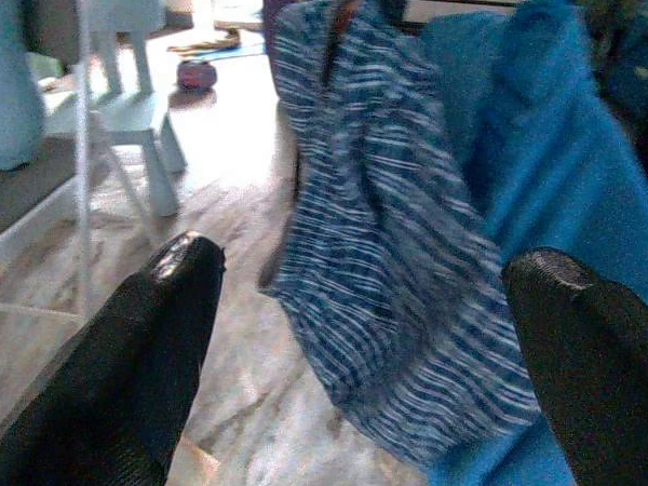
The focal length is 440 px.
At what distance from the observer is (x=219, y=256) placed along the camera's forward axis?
0.101 m

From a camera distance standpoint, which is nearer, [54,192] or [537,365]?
[537,365]

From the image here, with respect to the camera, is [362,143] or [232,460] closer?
[362,143]

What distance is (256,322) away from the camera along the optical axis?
3.300ft

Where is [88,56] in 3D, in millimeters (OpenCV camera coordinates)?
(-395, -312, 733)

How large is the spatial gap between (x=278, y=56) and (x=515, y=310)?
0.348 m

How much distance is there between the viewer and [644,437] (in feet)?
0.203

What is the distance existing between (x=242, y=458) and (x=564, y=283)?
0.831m

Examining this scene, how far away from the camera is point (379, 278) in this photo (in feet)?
1.313

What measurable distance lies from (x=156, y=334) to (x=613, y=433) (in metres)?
0.071

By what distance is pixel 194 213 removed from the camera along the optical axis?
1284 millimetres

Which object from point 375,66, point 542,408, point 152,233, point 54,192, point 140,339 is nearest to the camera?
point 140,339

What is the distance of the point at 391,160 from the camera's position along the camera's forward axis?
0.303 meters

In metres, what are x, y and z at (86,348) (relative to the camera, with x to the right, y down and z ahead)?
(-0.033, 0.015, 0.061)

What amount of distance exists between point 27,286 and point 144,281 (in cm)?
120.4

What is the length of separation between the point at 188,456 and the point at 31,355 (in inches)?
16.64

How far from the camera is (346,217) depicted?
374 mm

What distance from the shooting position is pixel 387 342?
0.436 metres

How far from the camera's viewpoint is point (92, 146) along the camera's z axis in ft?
2.556

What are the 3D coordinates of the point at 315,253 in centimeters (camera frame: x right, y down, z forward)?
(-0.7, 1.0, 41.7)

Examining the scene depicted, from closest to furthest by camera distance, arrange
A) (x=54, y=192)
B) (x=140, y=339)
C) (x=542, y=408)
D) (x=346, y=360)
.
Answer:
(x=140, y=339), (x=542, y=408), (x=346, y=360), (x=54, y=192)

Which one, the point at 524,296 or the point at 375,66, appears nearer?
the point at 524,296
